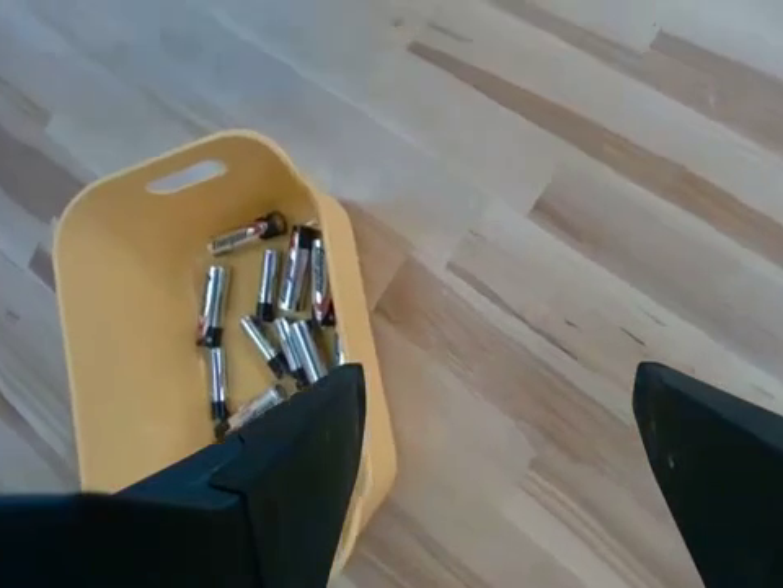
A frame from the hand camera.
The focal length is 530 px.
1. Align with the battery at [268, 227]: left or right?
Left.
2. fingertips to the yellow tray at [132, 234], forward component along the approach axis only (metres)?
0.191 m.
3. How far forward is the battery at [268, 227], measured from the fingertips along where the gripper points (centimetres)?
21.4 cm.
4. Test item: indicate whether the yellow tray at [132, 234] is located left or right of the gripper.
Left.
